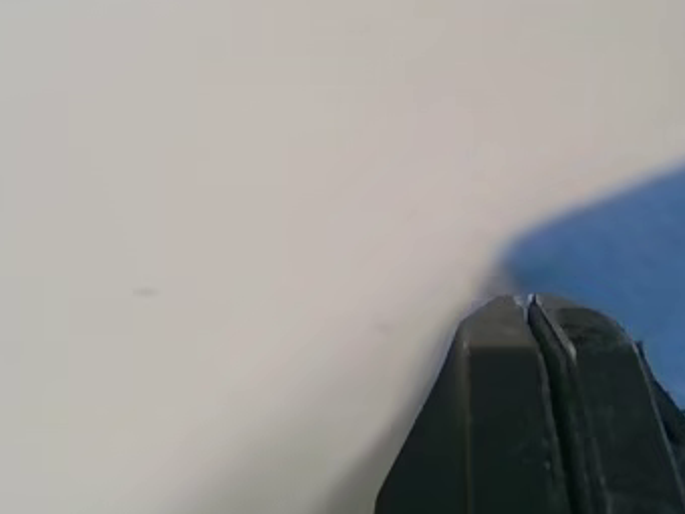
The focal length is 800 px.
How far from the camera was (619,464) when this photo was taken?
0.061 meters

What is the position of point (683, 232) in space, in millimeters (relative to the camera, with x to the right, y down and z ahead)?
(70, -5, 157)

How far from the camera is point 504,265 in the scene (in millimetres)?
157

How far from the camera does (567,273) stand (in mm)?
148

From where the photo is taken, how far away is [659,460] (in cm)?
6.1

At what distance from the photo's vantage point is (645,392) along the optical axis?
0.221ft

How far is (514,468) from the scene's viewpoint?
2.43 inches

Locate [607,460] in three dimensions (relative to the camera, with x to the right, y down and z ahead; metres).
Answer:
(0.021, 0.016, 0.061)

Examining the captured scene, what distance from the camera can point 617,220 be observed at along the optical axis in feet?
0.529

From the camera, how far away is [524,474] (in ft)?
0.201

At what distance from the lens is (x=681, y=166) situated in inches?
7.00
